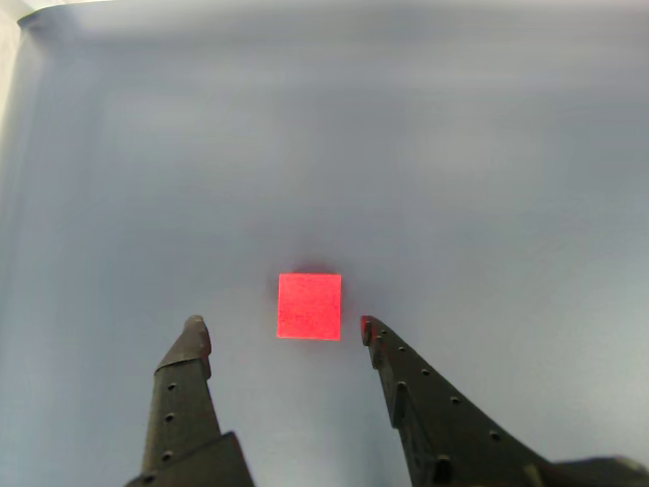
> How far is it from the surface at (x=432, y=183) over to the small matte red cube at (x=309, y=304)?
approximately 11 cm
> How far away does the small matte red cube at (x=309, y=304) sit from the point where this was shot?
approximately 13 cm
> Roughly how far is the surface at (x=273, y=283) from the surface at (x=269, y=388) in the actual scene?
approximately 6 cm
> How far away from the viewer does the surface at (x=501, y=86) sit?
approximately 18 cm
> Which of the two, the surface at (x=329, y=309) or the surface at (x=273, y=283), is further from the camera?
the surface at (x=273, y=283)
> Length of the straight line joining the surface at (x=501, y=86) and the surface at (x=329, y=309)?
approximately 19 cm
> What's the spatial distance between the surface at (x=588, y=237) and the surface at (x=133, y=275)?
approximately 30 cm
